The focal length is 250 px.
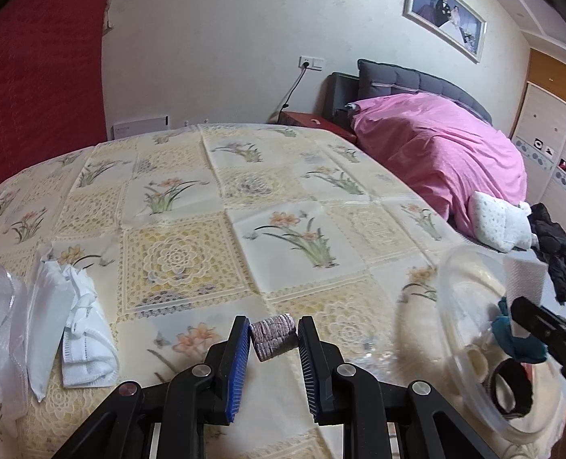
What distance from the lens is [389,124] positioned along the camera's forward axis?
1.122 meters

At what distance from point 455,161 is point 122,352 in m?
1.177

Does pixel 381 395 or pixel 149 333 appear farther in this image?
pixel 149 333

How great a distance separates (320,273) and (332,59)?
177.9 centimetres

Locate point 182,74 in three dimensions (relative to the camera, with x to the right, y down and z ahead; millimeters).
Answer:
(-618, -1008, 1273)

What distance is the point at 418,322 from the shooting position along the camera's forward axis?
17.7 centimetres

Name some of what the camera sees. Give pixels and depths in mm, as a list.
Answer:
- floral tablecloth [177,257]: 188 mm
- bowl [448,281]: 222 mm
- small grey-purple knitted roll [274,336]: 108 mm

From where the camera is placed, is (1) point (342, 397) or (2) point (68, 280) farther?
(2) point (68, 280)

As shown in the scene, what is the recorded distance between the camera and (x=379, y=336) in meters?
0.163

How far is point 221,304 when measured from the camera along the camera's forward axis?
6.44 inches

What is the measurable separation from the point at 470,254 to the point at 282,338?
29.2cm

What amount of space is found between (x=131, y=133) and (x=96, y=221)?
1.579 m

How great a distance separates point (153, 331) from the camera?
0.450 ft

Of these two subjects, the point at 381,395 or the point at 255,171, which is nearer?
the point at 381,395

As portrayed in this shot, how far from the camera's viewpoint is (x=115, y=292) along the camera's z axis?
15.1 cm

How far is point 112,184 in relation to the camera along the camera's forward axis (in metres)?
0.254

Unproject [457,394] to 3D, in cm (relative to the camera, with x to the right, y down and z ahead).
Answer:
(13.9, 12.2, 12.6)

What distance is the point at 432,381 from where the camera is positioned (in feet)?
0.443
